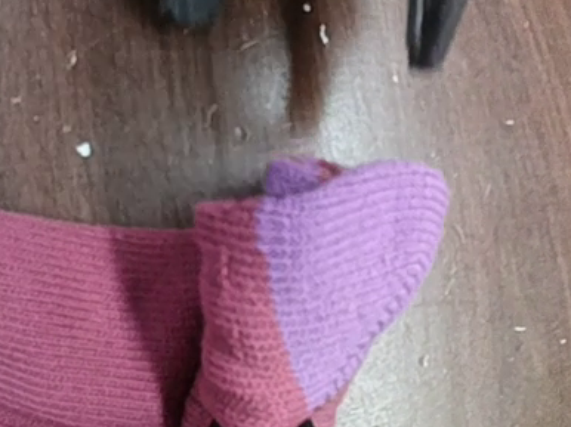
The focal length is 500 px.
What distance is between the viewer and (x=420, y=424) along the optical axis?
0.416ft

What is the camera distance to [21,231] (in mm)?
92

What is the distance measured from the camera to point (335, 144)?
0.412 ft

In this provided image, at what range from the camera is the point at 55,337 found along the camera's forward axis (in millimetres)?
90

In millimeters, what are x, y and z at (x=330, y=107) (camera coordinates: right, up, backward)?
(12, 27, -127)

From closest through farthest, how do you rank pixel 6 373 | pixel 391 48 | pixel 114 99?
1. pixel 6 373
2. pixel 114 99
3. pixel 391 48

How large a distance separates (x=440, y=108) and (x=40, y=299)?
0.116m

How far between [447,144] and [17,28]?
0.119 m

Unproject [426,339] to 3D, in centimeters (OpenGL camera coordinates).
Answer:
(3.8, -3.4, -12.9)

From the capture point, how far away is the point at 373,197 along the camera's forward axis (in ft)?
0.260

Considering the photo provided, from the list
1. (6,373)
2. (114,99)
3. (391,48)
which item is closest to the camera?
(6,373)

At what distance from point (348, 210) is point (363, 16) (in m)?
0.080

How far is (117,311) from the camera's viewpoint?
0.096m

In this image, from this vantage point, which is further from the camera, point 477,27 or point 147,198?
point 477,27

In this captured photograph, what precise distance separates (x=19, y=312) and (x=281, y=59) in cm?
8.6

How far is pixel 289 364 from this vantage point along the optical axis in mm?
80

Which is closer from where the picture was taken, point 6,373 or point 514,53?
point 6,373

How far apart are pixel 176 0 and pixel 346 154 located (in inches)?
2.23

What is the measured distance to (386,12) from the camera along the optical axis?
0.446 feet

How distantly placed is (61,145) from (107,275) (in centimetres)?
3.2

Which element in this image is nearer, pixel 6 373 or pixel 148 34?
pixel 6 373

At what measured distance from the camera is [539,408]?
0.464 ft

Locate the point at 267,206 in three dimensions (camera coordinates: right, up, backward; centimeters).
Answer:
(-0.3, 0.1, -7.2)
